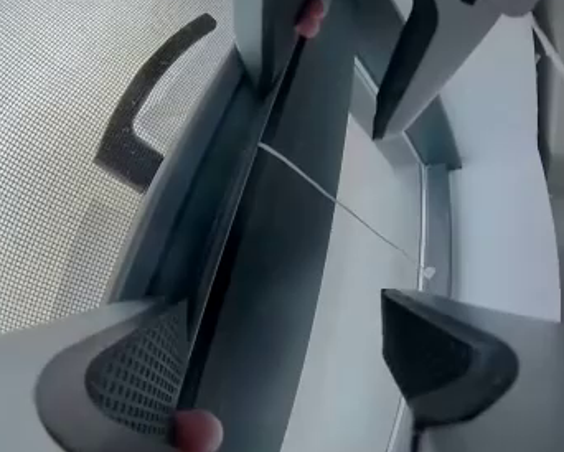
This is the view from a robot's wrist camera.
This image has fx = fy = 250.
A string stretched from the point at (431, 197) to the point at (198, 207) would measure 776 mm.
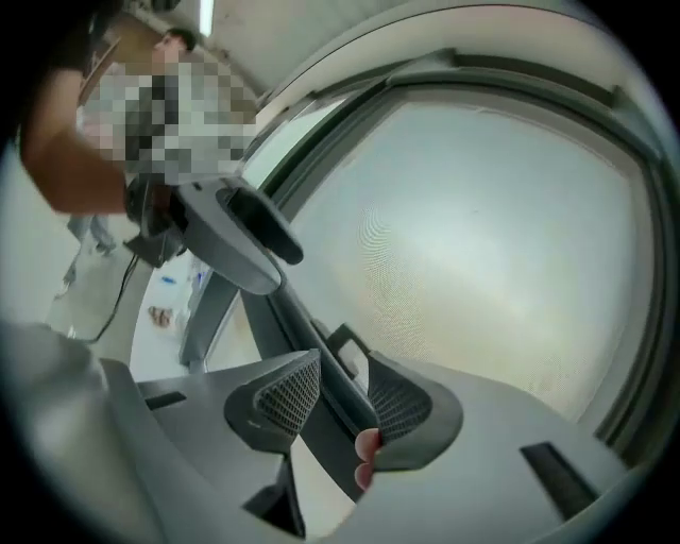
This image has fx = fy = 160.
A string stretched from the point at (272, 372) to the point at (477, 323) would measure 246 mm.
